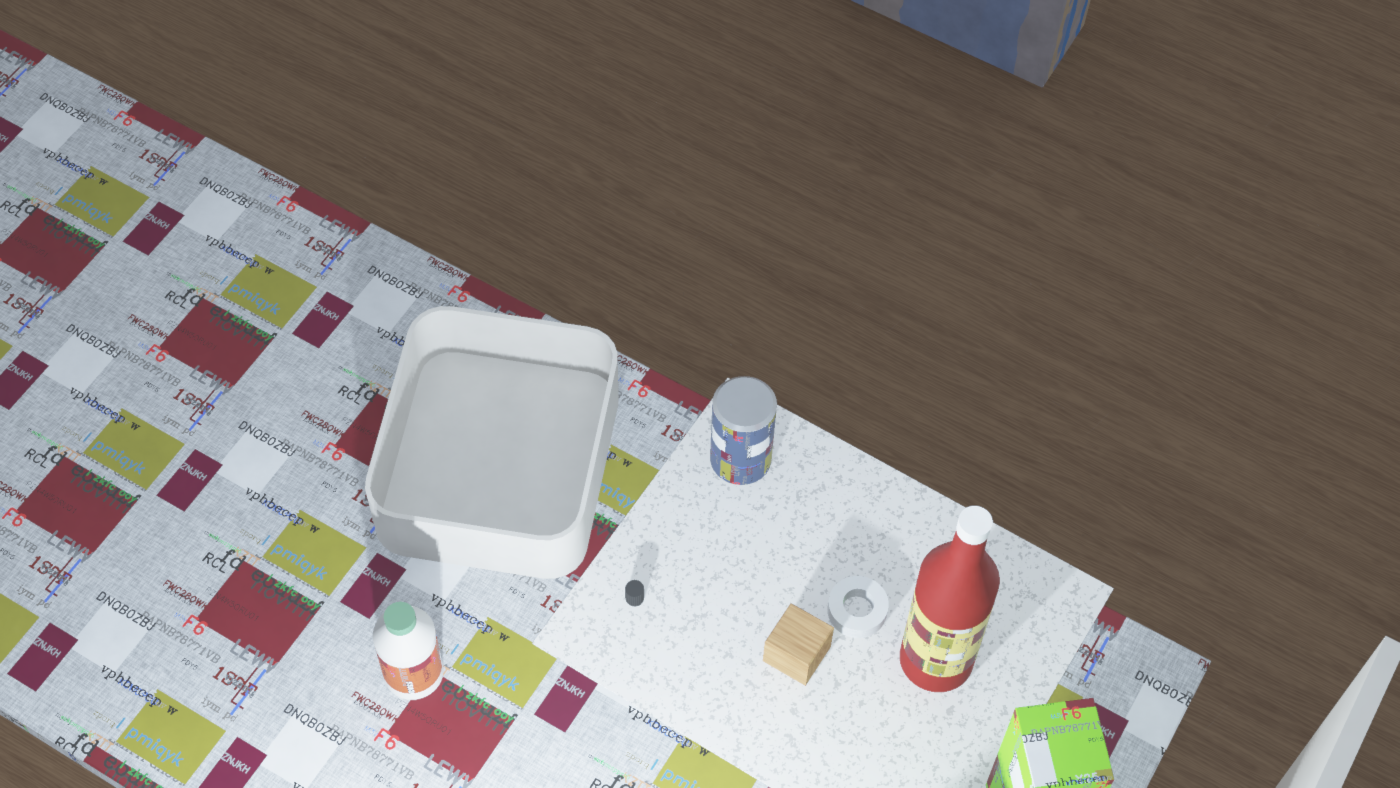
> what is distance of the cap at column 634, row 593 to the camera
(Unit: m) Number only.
2.11
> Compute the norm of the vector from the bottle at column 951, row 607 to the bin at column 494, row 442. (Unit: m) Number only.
0.56
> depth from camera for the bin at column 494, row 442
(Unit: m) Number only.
2.23
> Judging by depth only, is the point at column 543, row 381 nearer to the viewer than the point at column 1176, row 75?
yep
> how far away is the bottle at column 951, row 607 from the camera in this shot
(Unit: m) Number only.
1.93
